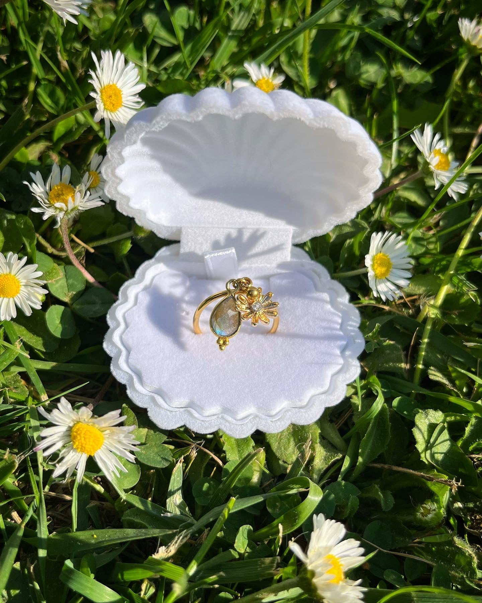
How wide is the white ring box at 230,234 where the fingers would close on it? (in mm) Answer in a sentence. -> A gripper closing on the white ring box at 230,234 needs an opening of about 54 mm.
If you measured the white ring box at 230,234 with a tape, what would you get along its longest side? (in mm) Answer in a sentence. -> In the real world, the longest dimension of the white ring box at 230,234 is about 77 mm.
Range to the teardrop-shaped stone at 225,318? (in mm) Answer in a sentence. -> The teardrop-shaped stone at 225,318 appears at a camera distance of 170 mm.
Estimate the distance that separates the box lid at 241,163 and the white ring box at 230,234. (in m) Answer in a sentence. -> The vector from the box lid at 241,163 to the white ring box at 230,234 has a length of 0.017 m.
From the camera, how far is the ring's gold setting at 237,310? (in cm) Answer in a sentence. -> Seen from the camera, the ring's gold setting at 237,310 lies at a depth of 16.9 cm.
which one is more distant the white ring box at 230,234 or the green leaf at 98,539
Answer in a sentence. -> Between the white ring box at 230,234 and the green leaf at 98,539, the greater distance from the camera belongs to the white ring box.
